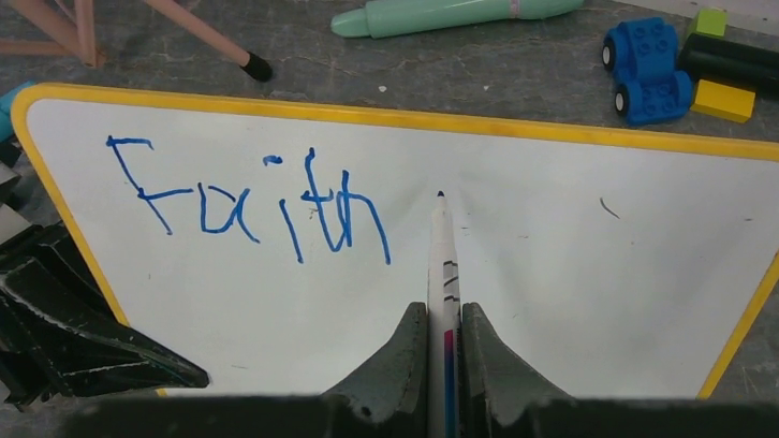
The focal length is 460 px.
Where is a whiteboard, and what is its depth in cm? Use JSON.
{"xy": [630, 231], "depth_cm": 20.2}
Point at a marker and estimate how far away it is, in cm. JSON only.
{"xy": [380, 24], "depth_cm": 42.5}
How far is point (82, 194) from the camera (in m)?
0.228
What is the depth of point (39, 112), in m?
0.203
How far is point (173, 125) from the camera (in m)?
0.199
